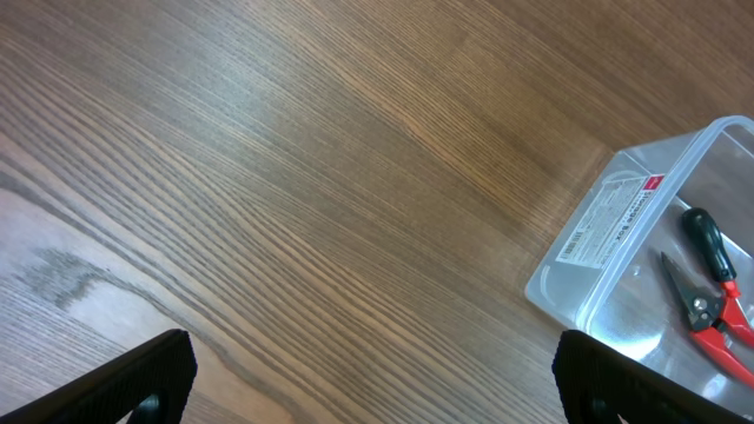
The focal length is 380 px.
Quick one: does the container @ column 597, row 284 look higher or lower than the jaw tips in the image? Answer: higher
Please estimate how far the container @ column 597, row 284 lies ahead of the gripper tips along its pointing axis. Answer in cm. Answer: 12.3
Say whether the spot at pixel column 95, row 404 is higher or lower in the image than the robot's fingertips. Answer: lower
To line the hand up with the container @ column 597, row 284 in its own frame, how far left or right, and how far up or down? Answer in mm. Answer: right: 139, down: 72
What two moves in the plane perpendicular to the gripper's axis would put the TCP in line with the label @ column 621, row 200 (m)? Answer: right: 0.179, down: 0.041
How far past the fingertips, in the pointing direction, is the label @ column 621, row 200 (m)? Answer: 0.183
